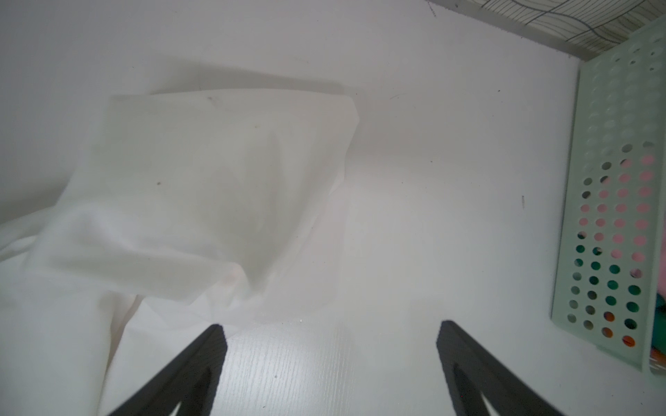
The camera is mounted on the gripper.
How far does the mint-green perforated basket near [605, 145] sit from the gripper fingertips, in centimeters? 37
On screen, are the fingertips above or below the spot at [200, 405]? above
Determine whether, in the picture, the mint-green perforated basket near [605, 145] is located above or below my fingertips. above
